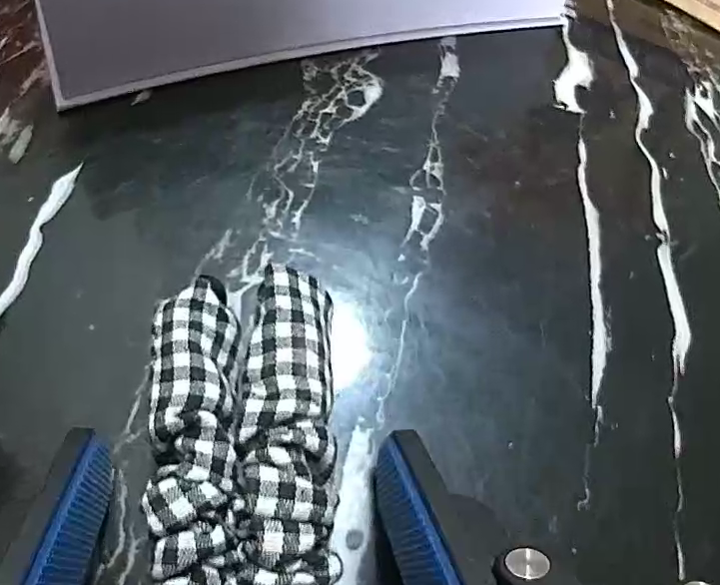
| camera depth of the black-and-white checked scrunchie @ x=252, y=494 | 98mm |
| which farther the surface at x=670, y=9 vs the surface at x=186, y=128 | the surface at x=670, y=9 |
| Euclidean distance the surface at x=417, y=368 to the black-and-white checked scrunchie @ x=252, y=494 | 58mm |
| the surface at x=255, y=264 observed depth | 155mm |
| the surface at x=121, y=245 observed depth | 152mm |
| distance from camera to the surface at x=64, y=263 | 146mm |
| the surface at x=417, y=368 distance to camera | 145mm |
